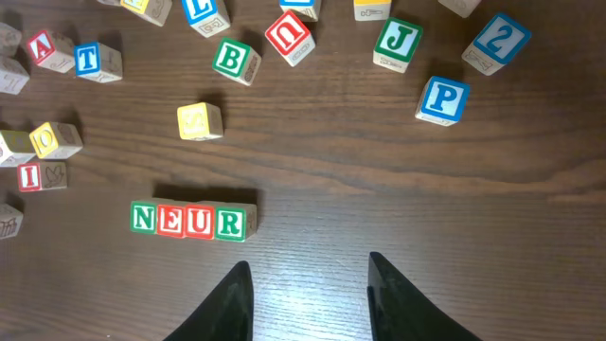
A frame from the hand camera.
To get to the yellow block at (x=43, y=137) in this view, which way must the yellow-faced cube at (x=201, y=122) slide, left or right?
left
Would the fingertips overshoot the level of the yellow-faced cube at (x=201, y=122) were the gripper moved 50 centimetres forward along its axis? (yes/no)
yes
